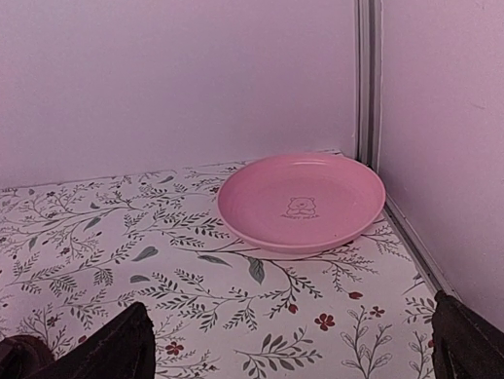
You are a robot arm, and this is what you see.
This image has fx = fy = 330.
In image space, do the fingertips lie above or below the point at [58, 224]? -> Below
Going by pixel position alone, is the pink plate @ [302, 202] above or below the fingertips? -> Above
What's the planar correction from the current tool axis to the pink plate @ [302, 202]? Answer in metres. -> 0.017 metres to the right / 0.139 metres down
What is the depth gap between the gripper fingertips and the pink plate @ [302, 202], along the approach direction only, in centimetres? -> Approx. 27.8 centimetres
